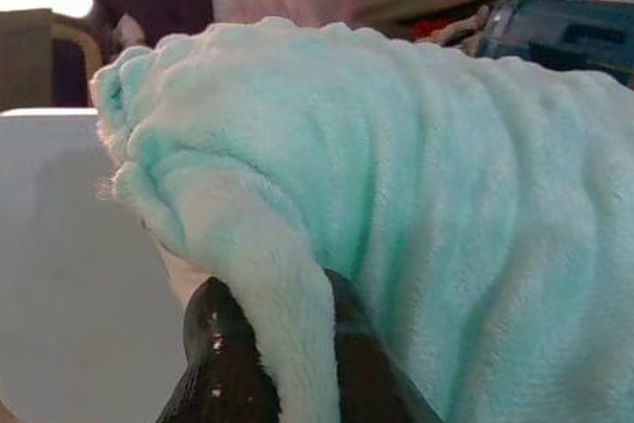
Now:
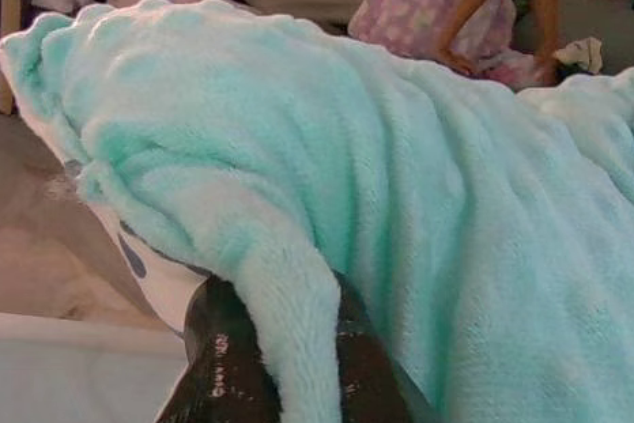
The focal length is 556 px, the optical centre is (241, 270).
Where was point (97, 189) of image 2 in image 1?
moved
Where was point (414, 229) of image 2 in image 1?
moved
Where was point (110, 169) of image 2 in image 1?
moved
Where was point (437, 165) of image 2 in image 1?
moved
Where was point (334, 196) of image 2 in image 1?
moved
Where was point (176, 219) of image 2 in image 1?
moved
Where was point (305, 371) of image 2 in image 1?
moved
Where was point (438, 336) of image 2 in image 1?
moved
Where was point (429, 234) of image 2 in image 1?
moved
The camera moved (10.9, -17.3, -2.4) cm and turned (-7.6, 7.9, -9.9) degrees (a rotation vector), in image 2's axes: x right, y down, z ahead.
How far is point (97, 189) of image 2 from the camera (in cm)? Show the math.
Match in image 1: it moved, so can't triangulate
Depth: about 9.8 cm
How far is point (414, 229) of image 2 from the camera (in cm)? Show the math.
Match in image 1: it moved, so can't triangulate
Depth: about 10.3 cm
